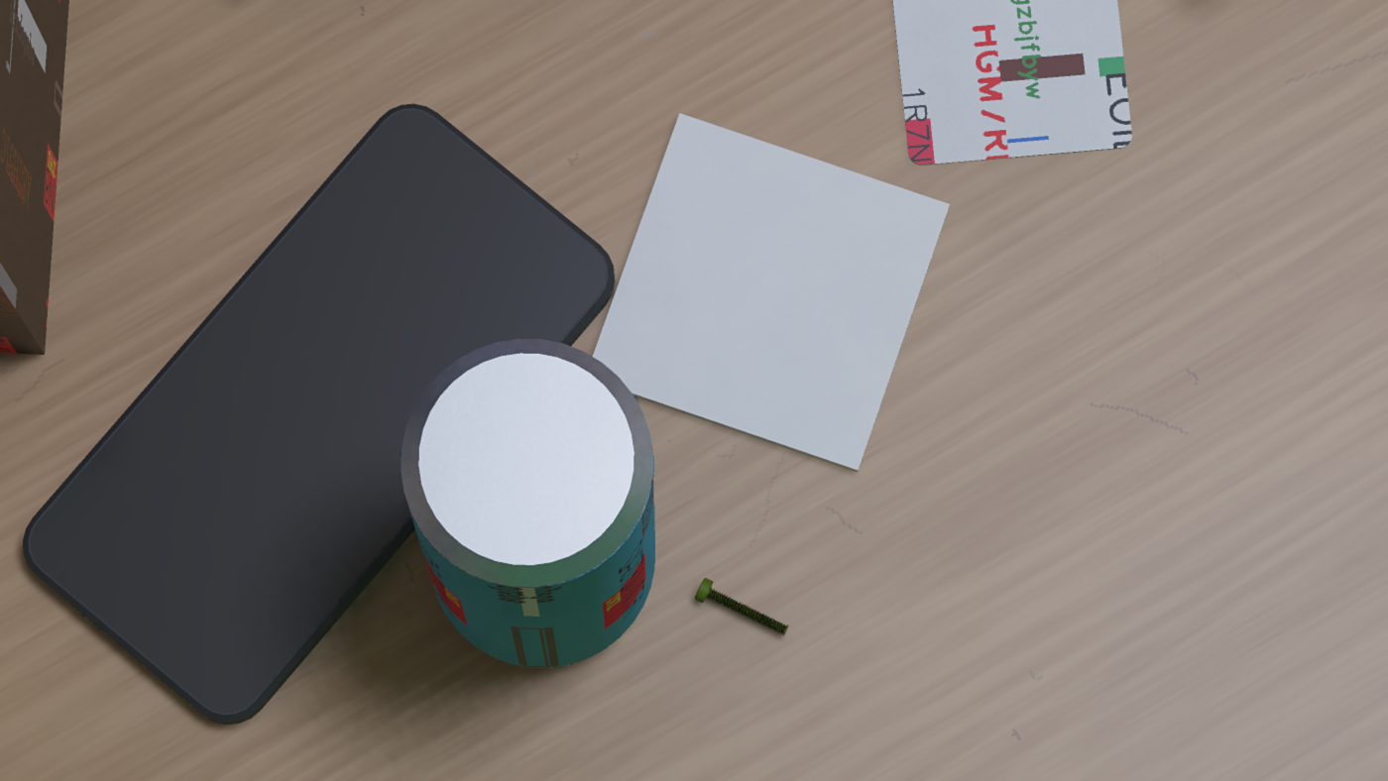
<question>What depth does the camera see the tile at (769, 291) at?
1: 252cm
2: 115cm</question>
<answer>2</answer>
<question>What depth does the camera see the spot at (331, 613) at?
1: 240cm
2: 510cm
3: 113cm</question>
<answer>3</answer>
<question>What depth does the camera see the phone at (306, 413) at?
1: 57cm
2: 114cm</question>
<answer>2</answer>
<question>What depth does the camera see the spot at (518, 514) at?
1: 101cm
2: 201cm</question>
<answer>1</answer>
